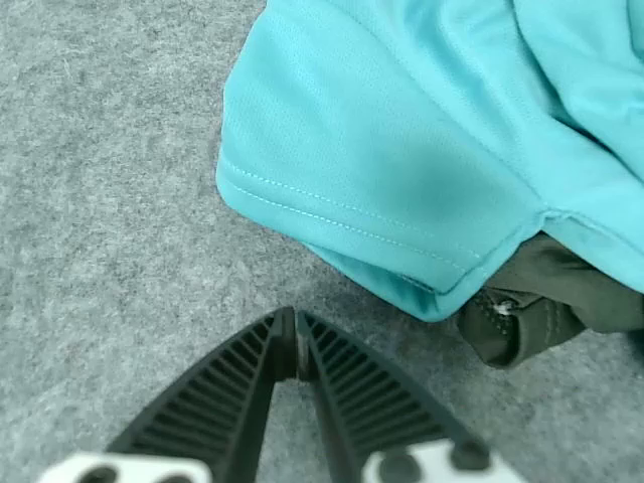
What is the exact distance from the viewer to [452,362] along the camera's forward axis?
0.534 ft

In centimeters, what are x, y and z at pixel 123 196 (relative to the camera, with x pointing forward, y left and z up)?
(18.1, 7.8, 1.8)

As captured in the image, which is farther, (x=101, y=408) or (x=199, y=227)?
(x=199, y=227)

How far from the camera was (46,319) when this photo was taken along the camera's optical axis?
0.163 meters

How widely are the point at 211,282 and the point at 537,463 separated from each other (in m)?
0.129

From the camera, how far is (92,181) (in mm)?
183

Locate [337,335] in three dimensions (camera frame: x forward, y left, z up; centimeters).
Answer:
(11.8, -0.5, -2.4)

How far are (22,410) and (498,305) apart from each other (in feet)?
0.535

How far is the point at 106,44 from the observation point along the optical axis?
0.209m

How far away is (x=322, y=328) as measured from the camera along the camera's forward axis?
0.125 metres

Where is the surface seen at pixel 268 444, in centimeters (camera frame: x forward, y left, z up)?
(15.1, 1.7, -6.7)

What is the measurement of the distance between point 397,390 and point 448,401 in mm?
74

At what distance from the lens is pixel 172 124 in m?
0.194

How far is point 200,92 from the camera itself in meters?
0.201

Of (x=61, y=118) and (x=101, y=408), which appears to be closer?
(x=101, y=408)

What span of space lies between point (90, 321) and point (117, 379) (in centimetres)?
2.4

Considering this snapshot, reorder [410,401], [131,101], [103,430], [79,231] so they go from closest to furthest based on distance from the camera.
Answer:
1. [410,401]
2. [103,430]
3. [79,231]
4. [131,101]

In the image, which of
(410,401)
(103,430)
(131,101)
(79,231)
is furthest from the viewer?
(131,101)

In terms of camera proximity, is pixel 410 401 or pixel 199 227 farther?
pixel 199 227

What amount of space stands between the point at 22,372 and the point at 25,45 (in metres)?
0.147

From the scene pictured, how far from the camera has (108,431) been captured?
0.151 meters

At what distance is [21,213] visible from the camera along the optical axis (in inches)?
6.98

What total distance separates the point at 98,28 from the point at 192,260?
125 mm
